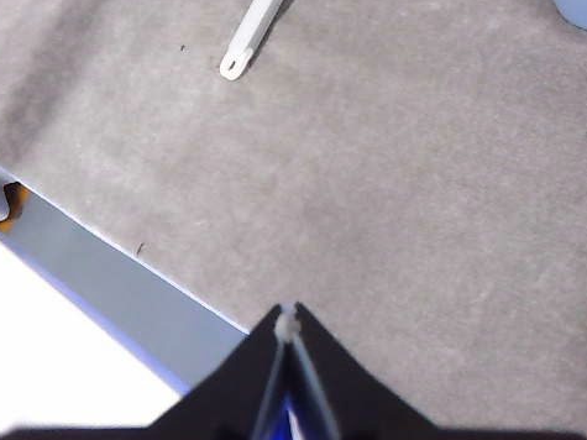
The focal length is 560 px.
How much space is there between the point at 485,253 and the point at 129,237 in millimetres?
237

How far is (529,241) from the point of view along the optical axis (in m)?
0.27

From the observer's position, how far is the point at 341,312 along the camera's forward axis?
302 millimetres

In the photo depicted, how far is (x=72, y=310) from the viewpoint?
0.39 meters

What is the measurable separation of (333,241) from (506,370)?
0.11 m

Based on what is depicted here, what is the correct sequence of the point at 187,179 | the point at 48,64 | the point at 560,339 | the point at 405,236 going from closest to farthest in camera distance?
the point at 560,339
the point at 405,236
the point at 187,179
the point at 48,64

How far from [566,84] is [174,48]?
278 millimetres

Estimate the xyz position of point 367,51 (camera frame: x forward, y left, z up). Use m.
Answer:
(0.346, -0.046, 0.105)

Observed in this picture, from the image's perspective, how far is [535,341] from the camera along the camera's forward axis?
25.6 cm

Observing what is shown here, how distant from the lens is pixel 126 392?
0.35 metres

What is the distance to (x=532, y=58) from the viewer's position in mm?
297

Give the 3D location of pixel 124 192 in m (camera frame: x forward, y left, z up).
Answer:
(0.404, 0.123, 0.020)

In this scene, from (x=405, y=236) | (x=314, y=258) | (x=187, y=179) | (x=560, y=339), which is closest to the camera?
(x=560, y=339)

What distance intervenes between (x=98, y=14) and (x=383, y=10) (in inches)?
10.54

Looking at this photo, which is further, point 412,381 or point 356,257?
point 356,257

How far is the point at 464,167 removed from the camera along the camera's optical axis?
29.6 cm

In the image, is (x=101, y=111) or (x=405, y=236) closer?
(x=405, y=236)

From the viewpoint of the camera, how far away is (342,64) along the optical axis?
0.35 meters

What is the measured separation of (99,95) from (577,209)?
1.174ft

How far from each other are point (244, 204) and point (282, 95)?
77 millimetres

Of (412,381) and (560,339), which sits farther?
(412,381)

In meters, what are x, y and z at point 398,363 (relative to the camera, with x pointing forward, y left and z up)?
(0.281, -0.053, -0.072)

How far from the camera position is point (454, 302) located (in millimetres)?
277
